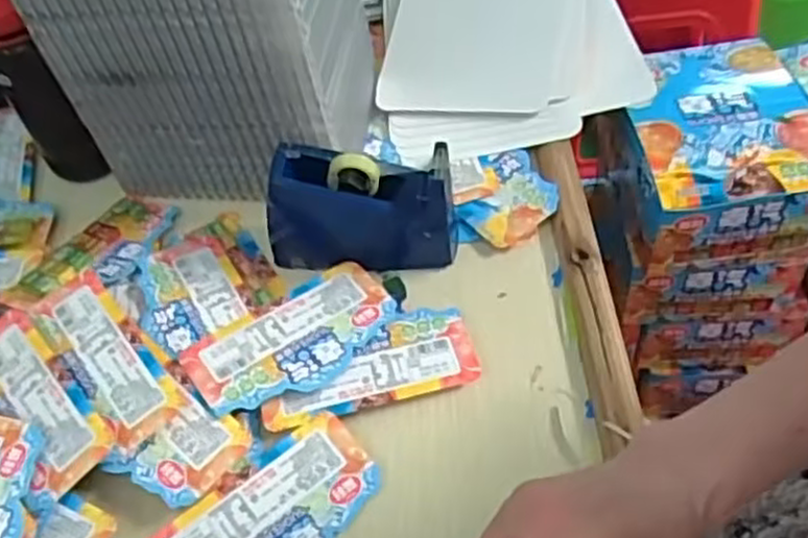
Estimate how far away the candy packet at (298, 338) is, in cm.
55.0
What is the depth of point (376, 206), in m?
0.554
